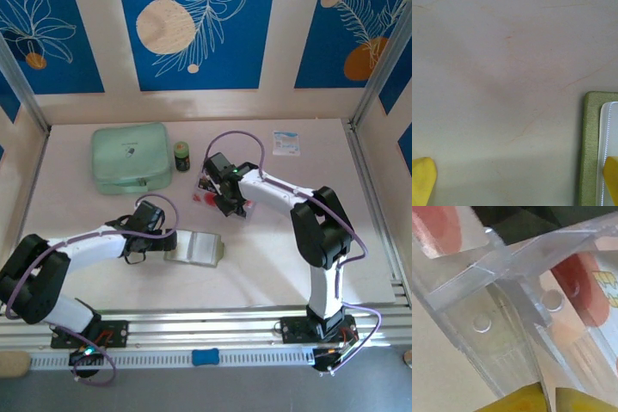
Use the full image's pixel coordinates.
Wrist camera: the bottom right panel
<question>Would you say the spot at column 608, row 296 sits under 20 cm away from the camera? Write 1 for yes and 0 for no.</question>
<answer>1</answer>
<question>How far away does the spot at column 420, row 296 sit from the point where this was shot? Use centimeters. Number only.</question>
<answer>12.9</answer>
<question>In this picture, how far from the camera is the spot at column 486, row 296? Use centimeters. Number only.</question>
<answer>13.1</answer>
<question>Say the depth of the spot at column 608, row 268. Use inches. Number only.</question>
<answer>3.2</answer>
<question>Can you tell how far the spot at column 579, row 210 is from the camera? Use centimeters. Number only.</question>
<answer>6.7</answer>
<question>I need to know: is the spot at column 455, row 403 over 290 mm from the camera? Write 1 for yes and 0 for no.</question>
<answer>0</answer>
